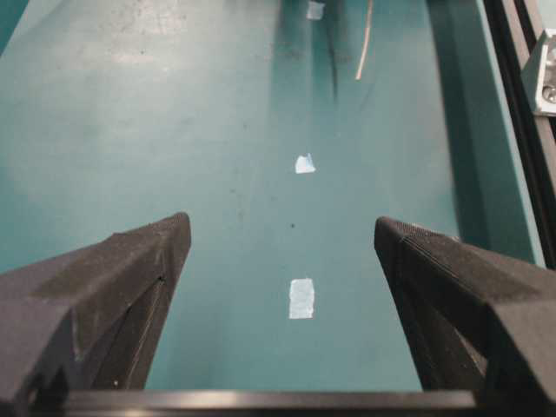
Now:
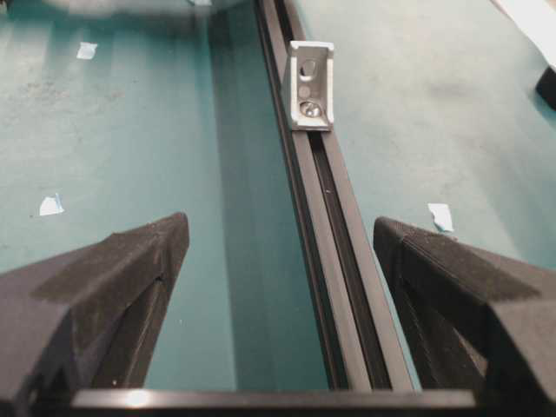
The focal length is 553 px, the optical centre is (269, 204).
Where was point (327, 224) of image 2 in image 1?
out of view
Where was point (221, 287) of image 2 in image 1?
hidden
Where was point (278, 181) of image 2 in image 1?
[501, 153]
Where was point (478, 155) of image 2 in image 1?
out of view
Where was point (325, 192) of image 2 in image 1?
out of view
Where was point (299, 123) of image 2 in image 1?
[542, 109]
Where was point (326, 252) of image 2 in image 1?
out of view
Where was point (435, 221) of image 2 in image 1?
out of view
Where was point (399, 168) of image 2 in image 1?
out of view
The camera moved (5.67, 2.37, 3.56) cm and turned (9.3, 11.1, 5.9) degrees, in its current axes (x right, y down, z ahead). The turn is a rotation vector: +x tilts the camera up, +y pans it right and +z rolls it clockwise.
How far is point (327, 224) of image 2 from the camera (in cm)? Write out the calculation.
Same point in image 1: out of view, so can't triangulate
Depth by eye ≈ 20.2 cm
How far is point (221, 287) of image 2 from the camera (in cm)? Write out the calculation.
Same point in image 1: hidden, so can't triangulate
Depth by eye ≈ 21.9 cm
